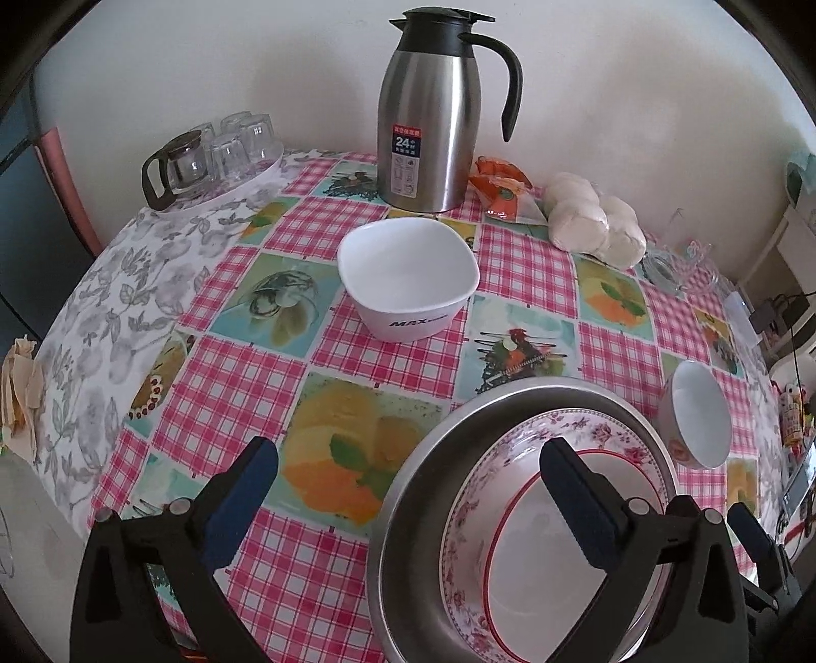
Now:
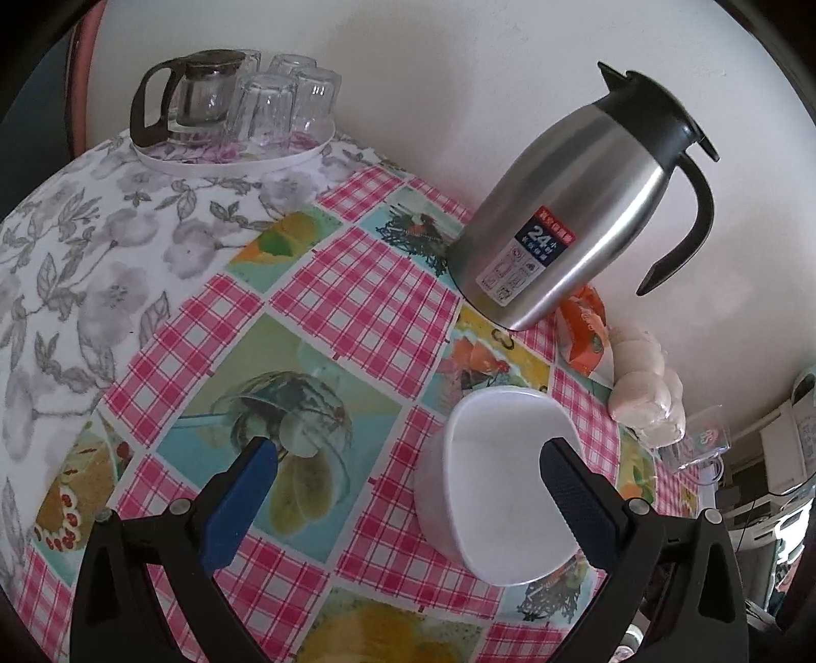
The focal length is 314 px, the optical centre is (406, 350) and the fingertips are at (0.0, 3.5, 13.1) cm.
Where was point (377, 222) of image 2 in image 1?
[323, 188]
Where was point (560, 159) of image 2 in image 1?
[395, 92]
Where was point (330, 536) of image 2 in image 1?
[307, 342]
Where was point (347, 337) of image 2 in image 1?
[310, 246]
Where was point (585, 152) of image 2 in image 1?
[405, 78]
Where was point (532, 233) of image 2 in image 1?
[398, 143]
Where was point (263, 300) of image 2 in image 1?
[259, 248]
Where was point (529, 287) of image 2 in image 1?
[420, 176]
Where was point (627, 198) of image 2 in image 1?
[445, 88]
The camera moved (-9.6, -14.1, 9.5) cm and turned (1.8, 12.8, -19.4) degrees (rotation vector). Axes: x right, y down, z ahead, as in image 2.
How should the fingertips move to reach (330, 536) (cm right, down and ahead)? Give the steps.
Same point in image 1: (307, 342)
Lens distortion: too large to triangulate
Depth by eye ≈ 14.8 cm
Right of the camera ≈ -4.2 cm
Down from the camera ≈ 10.3 cm
From the fingertips = (right, down, depth) − fingertips = (-4.2, 10.3, 14.8) − (0.0, 3.5, 13.1) = (-4.2, 6.8, 1.7) cm
Between the fingers? no
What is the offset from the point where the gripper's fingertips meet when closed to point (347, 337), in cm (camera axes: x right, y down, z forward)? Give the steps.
Same point in image 1: (310, 246)
Lens distortion: too large to triangulate
Depth by eye ≈ 21.4 cm
Right of the camera = (x − centre x) × depth ÷ focal length = (347 − 406) × 21.4 ÷ 314 = -4.0 cm
Down from the camera = (y − centre y) × depth ÷ focal length = (337 − 350) × 21.4 ÷ 314 = -0.9 cm
From the fingertips = (right, down, depth) − fingertips = (-4.0, -0.9, 21.4) − (0.0, 3.5, 13.1) = (-4.0, -4.4, 8.3) cm
Between the fingers? no
